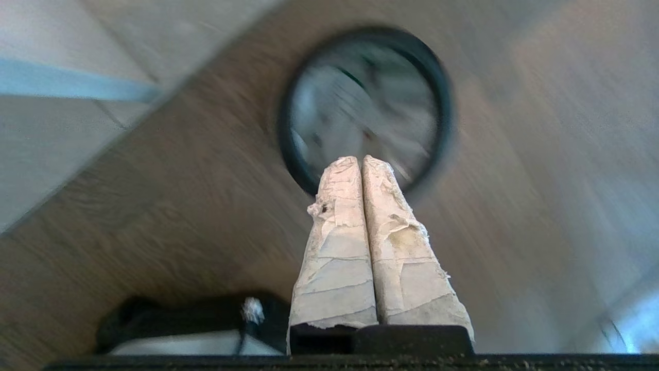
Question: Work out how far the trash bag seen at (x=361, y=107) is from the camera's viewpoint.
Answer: 45.8 cm

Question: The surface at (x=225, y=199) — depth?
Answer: 69.9 cm

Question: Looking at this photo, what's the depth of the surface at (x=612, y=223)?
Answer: 87.3 cm

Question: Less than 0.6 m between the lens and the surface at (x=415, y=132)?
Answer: yes

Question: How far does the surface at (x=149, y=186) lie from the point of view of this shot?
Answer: 65.9 cm

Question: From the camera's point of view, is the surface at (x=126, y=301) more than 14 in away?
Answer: yes

